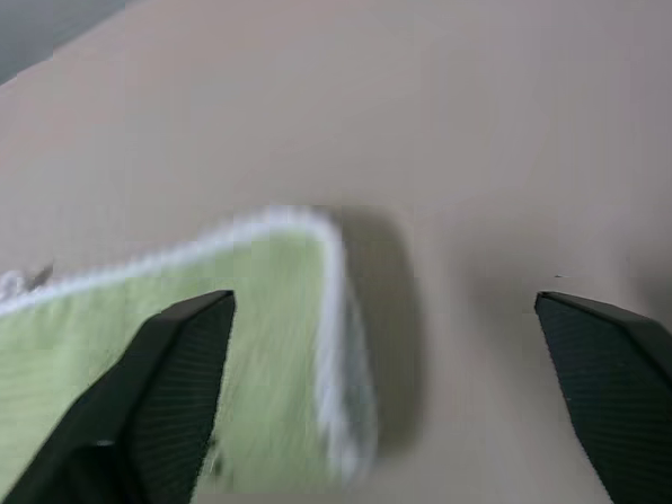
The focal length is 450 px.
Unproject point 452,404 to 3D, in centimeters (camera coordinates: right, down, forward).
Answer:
(3.6, 4.6, 13.4)

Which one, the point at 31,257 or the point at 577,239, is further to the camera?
the point at 31,257

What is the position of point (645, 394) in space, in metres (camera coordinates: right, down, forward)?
(0.047, 0.022, 0.067)

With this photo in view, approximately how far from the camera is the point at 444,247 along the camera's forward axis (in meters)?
0.156

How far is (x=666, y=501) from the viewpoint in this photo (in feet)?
0.207

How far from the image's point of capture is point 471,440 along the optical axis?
0.419ft

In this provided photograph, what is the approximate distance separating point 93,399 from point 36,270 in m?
0.231

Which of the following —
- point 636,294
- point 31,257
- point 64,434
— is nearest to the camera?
point 64,434

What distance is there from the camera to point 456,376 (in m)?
0.137

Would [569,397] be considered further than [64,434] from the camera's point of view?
Yes

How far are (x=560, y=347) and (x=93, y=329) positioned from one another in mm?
199

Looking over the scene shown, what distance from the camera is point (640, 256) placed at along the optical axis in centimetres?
12.9

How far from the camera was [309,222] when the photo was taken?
0.583ft

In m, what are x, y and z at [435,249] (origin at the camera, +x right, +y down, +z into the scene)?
(0.035, -0.001, 0.157)

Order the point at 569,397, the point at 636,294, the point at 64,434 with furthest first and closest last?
the point at 636,294 → the point at 569,397 → the point at 64,434

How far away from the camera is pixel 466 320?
14.3cm

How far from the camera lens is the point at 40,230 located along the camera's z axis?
26.7 cm

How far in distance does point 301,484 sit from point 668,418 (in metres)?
0.106

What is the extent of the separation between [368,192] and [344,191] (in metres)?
0.010

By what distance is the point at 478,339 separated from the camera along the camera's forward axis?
139 mm

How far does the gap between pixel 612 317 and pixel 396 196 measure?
4.09 inches

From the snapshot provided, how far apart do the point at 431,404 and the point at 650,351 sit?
79 millimetres
